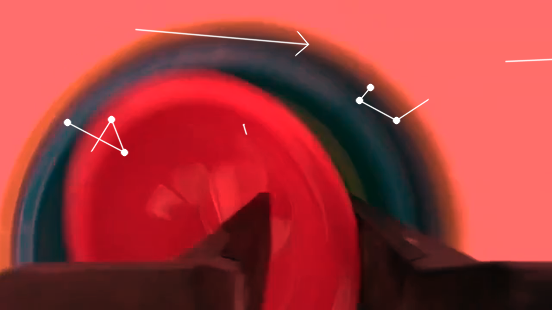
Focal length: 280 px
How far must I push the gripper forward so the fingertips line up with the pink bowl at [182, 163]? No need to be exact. 1 centimetre
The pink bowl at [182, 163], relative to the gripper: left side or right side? Left
